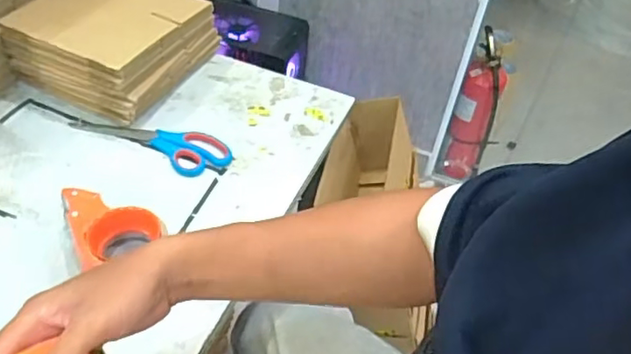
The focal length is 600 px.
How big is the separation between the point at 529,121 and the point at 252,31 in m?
0.957

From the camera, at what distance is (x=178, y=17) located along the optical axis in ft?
2.900

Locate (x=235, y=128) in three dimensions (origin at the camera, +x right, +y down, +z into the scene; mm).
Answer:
(-116, -70, 868)

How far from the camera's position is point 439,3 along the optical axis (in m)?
1.480

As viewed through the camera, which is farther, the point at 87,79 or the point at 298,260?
the point at 87,79

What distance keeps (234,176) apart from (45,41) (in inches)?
12.39

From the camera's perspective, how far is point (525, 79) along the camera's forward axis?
207.6 cm

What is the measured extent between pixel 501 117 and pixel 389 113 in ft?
3.504

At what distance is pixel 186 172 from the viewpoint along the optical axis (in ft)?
2.620

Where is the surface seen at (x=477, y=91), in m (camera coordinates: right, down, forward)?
(0.448, -0.238, 1.686)

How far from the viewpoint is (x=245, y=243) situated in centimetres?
45.1

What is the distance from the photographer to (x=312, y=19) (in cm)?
164.4

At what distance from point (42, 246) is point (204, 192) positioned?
205 millimetres

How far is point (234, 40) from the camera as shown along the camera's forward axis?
61.37 inches

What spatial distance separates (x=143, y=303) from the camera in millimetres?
403

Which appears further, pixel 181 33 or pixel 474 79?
pixel 474 79

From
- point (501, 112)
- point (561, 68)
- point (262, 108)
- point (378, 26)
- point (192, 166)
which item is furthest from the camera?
point (561, 68)

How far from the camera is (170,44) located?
2.830 feet

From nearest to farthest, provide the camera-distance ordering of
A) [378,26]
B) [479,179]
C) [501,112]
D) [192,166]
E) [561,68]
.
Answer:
[479,179] → [192,166] → [378,26] → [501,112] → [561,68]

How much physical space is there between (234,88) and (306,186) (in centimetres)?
23.1

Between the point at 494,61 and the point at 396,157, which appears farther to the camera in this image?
the point at 494,61

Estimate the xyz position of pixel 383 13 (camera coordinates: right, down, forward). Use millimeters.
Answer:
(174, -418, 1542)

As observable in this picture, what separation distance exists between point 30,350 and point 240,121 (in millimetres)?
534
